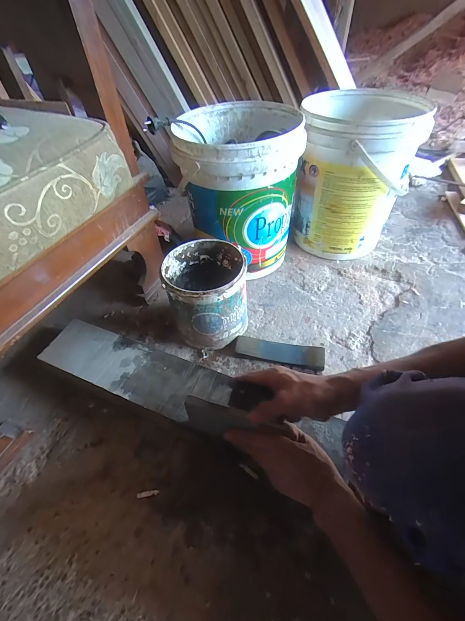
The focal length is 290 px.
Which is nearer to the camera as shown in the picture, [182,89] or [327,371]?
[327,371]

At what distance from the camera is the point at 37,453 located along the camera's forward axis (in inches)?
21.52

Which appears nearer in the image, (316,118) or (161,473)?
(161,473)

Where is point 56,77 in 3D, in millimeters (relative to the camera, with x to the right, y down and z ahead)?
(-321, -425, 524)

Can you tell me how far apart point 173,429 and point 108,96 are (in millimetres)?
624

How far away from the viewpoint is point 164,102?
3.256 feet

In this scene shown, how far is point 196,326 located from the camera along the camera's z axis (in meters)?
0.616

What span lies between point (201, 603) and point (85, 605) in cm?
16.6

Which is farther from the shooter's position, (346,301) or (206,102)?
(206,102)

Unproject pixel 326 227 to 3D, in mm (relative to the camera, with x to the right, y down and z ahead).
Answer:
(262, -230, 800)

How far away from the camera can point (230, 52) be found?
90.7cm

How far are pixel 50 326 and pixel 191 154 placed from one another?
0.556 m

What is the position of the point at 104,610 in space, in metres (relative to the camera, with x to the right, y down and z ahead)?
(-0.179, 0.422, 0.404)

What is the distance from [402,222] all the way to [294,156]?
590mm

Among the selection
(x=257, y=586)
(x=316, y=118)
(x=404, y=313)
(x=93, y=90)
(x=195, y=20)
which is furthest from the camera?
(x=195, y=20)

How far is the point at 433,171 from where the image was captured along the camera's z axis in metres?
1.255

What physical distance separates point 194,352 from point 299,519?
0.375m

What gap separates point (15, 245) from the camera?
1.363ft

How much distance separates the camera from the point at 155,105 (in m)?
1.013

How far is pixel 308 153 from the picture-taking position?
0.715 metres

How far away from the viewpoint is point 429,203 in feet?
3.504

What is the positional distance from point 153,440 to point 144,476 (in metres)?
0.059

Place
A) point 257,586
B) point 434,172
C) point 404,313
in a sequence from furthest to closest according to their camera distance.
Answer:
point 434,172
point 404,313
point 257,586
